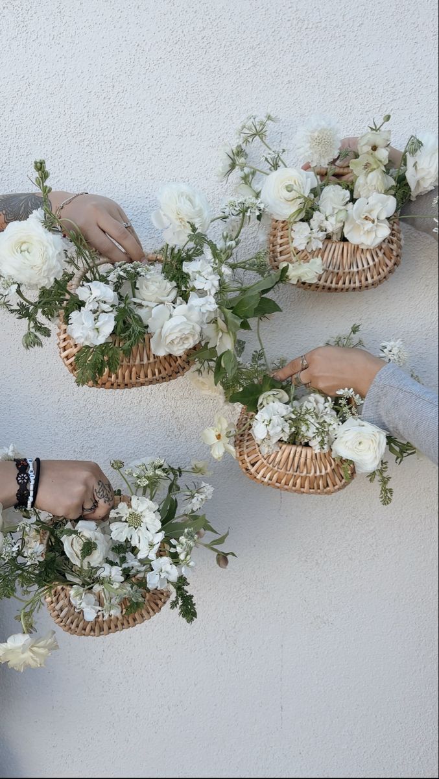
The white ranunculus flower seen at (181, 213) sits 1.1 m from the camera.
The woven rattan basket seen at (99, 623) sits 1.2 m from the camera.
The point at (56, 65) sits 1.3 m from the camera.
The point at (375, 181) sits 1.2 m from the camera.
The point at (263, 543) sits 1.4 m from the camera.
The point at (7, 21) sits 1.3 m from the camera.
